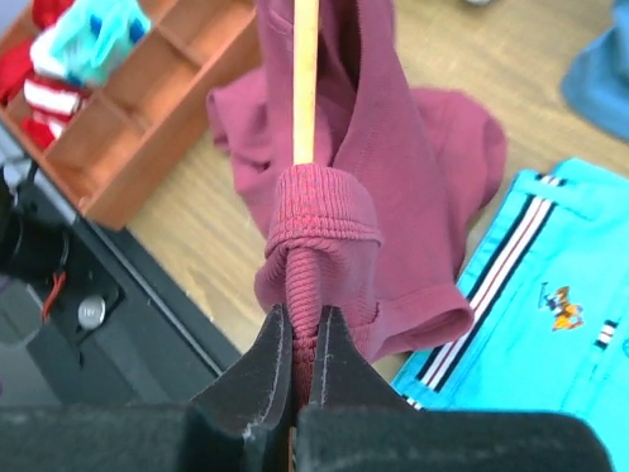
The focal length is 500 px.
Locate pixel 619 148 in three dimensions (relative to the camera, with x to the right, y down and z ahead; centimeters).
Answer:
(22.7, -6.5, 36.2)

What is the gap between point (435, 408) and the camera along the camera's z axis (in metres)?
0.312

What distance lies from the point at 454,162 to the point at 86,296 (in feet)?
1.179

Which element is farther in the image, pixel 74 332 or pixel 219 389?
pixel 74 332

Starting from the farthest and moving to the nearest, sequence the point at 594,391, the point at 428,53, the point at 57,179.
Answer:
the point at 57,179, the point at 428,53, the point at 594,391

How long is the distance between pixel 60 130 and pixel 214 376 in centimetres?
30.1

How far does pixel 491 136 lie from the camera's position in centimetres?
38.4

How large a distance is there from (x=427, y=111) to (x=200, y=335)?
0.886 ft

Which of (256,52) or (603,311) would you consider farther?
(256,52)

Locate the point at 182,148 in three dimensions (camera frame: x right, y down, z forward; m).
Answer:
(-0.127, -0.084, 0.486)

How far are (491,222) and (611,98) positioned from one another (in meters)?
0.127

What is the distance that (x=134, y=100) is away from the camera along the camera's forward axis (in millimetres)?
515

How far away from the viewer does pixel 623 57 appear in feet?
1.071

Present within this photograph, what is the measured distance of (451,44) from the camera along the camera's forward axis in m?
0.431

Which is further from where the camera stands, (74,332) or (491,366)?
(74,332)

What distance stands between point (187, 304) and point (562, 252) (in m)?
0.310

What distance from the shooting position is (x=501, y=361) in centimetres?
31.8

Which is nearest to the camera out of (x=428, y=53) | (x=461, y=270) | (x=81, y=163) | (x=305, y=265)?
(x=305, y=265)

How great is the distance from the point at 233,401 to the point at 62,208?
512 millimetres

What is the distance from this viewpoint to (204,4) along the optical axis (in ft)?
1.641

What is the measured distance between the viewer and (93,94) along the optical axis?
19.32 inches

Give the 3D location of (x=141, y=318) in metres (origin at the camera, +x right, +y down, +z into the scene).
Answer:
(-0.159, 0.076, 0.459)

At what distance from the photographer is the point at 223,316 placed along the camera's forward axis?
16.98 inches
